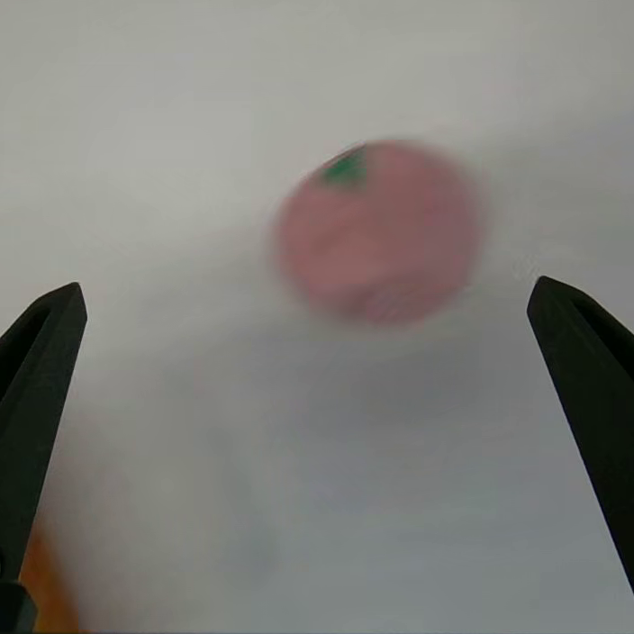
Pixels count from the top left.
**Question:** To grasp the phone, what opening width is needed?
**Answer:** Can't see any phone.

**Question:** the peach how wide
**Answer:** 8.7 centimeters.

